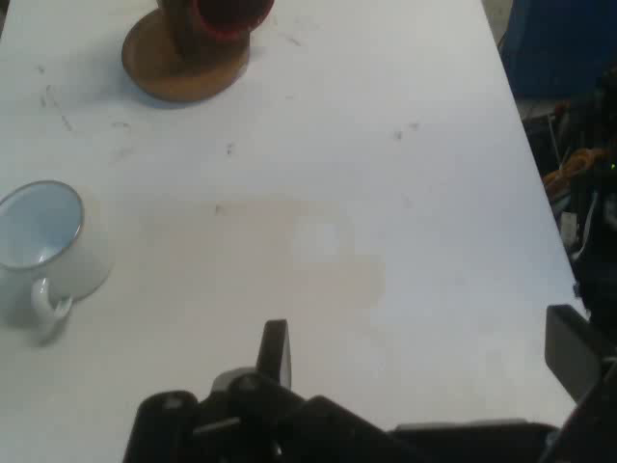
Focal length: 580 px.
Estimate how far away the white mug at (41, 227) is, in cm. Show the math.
Real size ≈ 11.4 cm
Edge pixels: (13, 192), (93, 291)
Apparent size = sqrt((93 - 13)^2 + (291 - 192)^2) = 127 px
Depth = focal length * real size / apparent size = 580 * 11.4 / 127 = 52.1 cm
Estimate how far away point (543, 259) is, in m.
0.551
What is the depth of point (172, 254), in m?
0.582
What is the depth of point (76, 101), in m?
0.691
